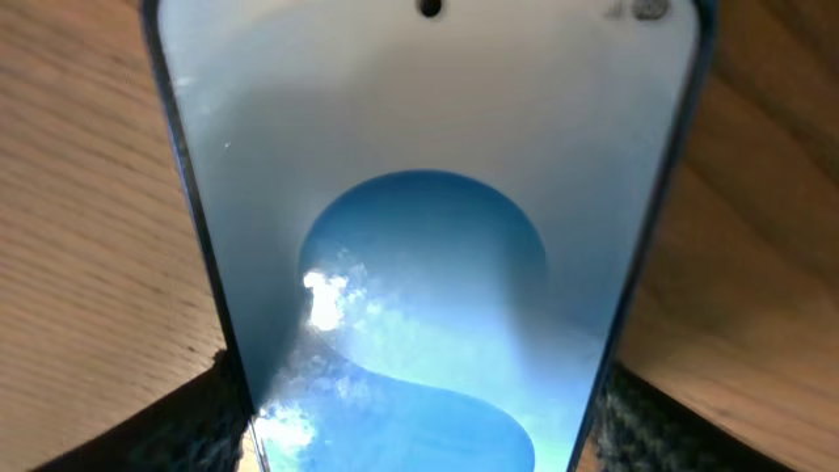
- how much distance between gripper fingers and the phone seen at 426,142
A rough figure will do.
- The gap is 6 centimetres.
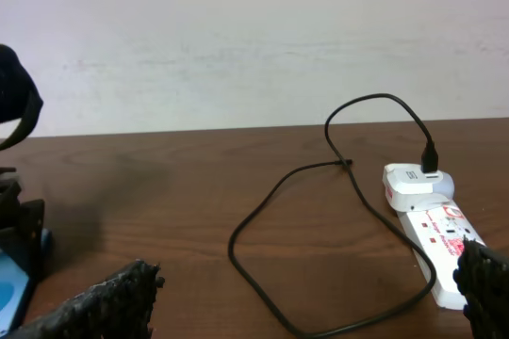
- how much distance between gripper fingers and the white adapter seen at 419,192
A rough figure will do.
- The gap is 27 centimetres.
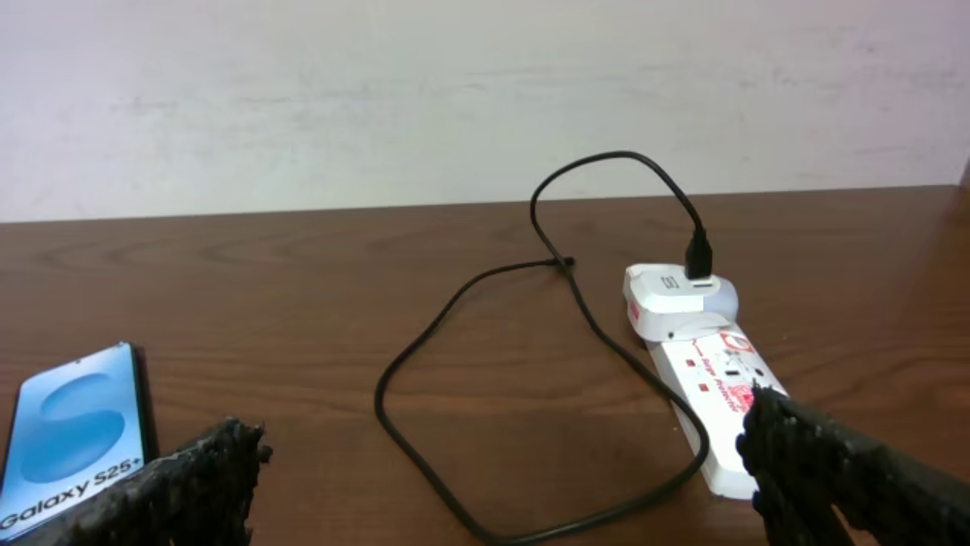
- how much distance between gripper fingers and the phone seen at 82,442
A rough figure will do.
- The gap is 34 centimetres.
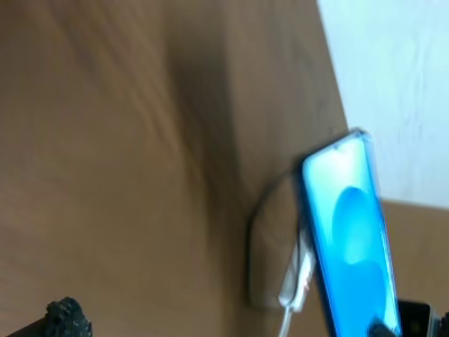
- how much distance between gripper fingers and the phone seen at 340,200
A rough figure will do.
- The gap is 12 centimetres.
